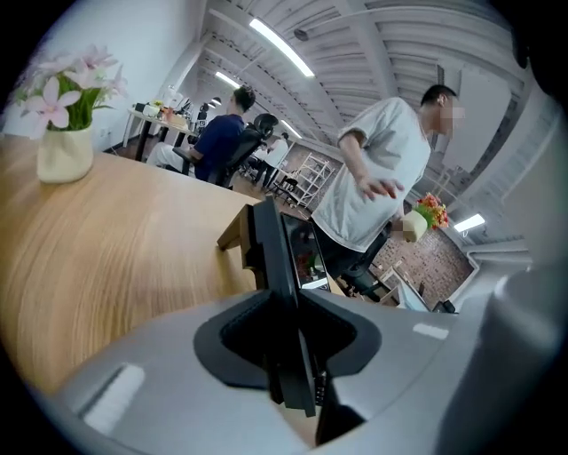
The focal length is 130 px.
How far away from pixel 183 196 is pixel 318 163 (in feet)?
18.77

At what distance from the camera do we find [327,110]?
2.79 m

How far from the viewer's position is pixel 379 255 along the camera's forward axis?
3.71 meters

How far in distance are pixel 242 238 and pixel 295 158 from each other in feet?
19.74

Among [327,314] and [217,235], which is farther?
[217,235]

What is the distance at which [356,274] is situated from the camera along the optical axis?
57.57 inches

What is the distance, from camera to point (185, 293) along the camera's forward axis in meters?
0.11

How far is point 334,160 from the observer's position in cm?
493.2

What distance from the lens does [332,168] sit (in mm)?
4964

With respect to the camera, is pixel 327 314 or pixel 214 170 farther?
pixel 214 170

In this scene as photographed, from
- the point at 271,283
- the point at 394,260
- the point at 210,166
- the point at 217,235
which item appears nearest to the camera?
the point at 271,283

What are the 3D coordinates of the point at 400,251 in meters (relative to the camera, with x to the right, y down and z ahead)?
(3.611, 0.783, 3.292)

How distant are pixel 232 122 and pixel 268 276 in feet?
3.49

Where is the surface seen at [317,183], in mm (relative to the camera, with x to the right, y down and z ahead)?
(1376, -1702, 5166)

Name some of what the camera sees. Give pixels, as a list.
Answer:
- slim black plastic telephone handset (276, 267)

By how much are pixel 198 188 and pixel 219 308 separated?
1.002 ft

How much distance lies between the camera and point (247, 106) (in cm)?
85.3

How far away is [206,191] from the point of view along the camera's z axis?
298 mm
